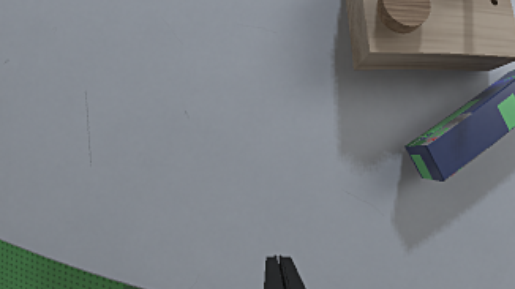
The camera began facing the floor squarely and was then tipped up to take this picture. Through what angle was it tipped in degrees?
3
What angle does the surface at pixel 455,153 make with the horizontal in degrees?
0
